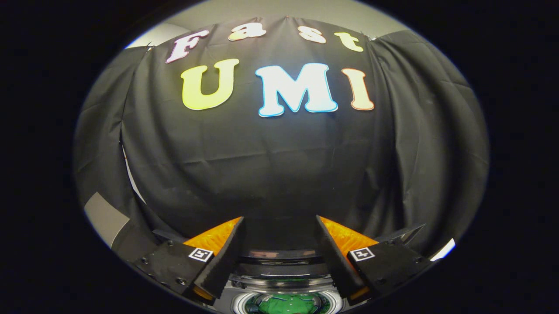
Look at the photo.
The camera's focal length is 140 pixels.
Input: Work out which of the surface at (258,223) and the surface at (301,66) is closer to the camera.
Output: The nearer one is the surface at (301,66).
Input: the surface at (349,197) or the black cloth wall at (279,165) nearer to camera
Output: That's the black cloth wall at (279,165).
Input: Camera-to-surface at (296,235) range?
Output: Around 806 millimetres.
